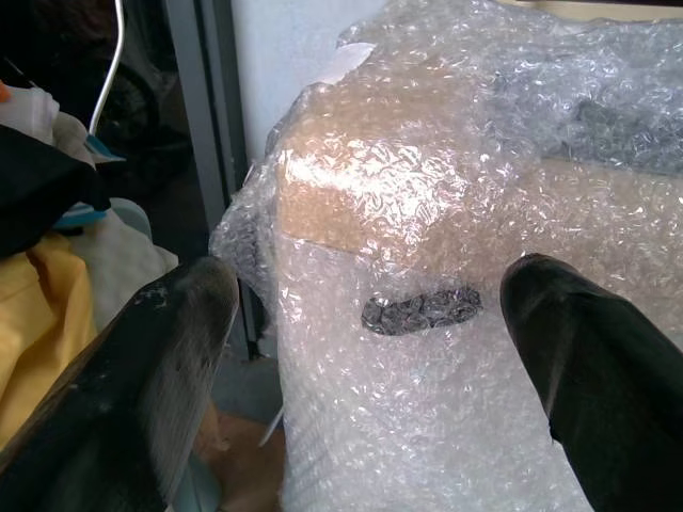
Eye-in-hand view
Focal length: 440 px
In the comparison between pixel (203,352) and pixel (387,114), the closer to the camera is pixel (203,352).
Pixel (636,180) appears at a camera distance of 5.8 inches.
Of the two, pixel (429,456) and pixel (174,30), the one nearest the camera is pixel (429,456).
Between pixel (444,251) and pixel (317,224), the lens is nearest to pixel (444,251).
